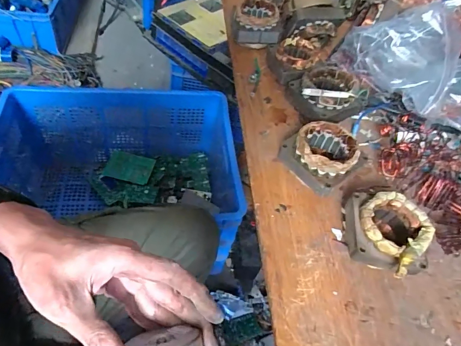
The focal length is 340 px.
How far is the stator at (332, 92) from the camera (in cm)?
48.0
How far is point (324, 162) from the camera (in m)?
0.387
